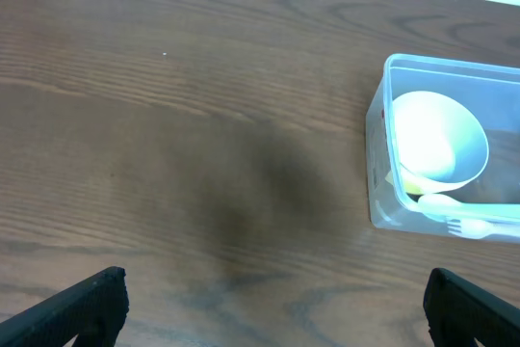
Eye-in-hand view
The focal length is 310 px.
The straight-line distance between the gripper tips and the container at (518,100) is 0.435 meters.
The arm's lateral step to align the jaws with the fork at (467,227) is 0.201 meters right.
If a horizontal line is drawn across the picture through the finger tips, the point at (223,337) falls below it.
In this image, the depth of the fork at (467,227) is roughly 0.320 meters.
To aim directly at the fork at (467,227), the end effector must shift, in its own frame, down.
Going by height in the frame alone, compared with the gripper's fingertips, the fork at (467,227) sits higher.
